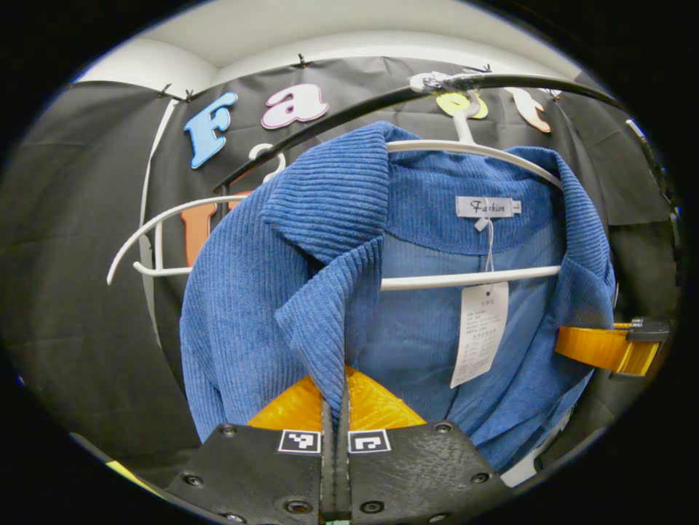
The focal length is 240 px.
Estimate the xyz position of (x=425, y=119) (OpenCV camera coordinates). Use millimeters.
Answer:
(226, -466, 530)

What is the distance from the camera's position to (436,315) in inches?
5.36

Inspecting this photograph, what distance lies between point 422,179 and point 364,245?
0.070m

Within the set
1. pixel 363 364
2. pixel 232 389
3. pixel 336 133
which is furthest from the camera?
pixel 336 133

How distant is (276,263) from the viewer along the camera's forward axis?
11.1 centimetres

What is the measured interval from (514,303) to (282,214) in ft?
0.566

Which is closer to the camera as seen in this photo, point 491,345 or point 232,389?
point 232,389

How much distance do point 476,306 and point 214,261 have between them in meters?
0.162

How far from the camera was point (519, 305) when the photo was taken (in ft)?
0.466

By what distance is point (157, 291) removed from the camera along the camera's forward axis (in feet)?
1.948

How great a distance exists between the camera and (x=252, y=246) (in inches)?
4.27

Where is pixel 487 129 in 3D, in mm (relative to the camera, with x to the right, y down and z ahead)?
(461, -496, 545)

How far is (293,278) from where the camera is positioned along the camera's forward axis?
11.4 centimetres

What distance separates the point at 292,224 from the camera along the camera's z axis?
0.105m

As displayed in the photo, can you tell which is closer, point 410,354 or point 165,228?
point 410,354

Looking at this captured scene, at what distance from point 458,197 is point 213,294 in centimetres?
15.9

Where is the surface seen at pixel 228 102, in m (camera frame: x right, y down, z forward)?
(-0.426, -0.670, 0.568)

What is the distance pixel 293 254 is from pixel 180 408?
0.929 meters

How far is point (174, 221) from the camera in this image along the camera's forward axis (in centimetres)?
59.7

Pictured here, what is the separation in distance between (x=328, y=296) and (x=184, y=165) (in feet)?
2.800

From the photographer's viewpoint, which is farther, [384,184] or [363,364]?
[363,364]

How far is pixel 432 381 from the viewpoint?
0.446 feet

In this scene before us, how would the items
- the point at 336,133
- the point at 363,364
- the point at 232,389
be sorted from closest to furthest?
the point at 232,389 < the point at 363,364 < the point at 336,133
